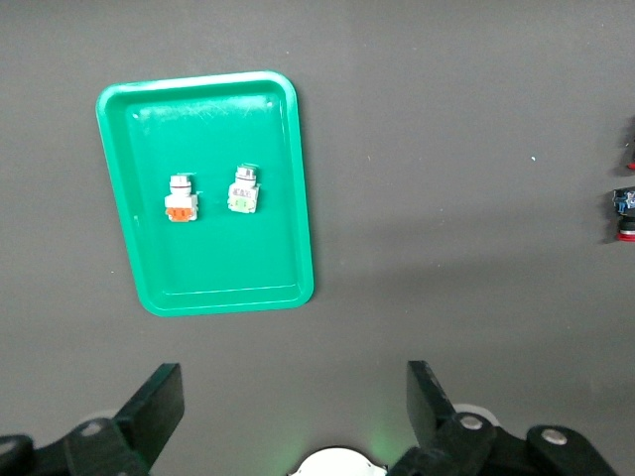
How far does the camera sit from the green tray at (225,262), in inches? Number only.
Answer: 23.1
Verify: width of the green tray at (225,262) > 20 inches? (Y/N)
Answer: N
